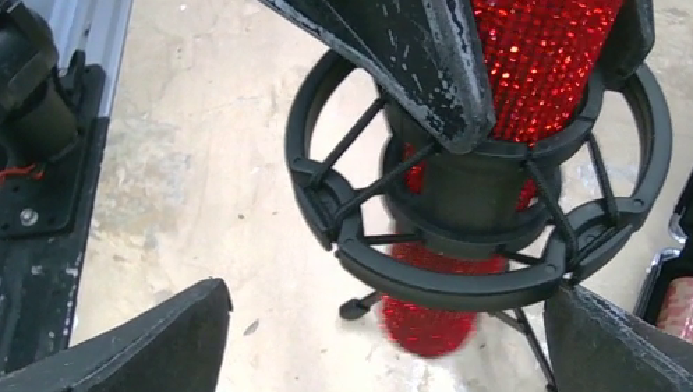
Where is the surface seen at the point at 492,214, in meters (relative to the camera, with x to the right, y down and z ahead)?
(0.038, 0.005, 0.155)

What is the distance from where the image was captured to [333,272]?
18.21 inches

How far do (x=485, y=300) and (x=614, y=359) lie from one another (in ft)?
0.162

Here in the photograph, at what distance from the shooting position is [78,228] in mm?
524

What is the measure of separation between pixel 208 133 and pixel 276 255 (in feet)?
0.506

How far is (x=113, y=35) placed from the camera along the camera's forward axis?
2.198 ft

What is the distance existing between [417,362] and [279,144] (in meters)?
0.236

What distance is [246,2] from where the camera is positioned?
2.213 feet

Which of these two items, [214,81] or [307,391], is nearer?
[307,391]

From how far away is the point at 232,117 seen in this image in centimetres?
57.5

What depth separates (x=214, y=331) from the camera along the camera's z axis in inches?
5.43

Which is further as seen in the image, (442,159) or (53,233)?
(53,233)

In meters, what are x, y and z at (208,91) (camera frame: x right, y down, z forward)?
(-0.133, -0.101, 0.602)

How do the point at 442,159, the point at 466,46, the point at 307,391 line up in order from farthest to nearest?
1. the point at 307,391
2. the point at 442,159
3. the point at 466,46

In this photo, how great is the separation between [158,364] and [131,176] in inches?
18.79

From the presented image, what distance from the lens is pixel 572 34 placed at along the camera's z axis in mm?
117

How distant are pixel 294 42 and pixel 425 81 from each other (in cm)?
52.5

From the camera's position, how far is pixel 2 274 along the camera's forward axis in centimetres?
50.3

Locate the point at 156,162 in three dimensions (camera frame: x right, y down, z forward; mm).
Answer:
(-170, -30, 558)

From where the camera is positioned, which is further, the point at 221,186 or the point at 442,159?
the point at 221,186

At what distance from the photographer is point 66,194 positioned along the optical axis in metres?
0.536

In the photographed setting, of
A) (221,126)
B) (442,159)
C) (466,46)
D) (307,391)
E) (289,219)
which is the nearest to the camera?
(466,46)

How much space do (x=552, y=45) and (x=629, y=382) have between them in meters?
0.065
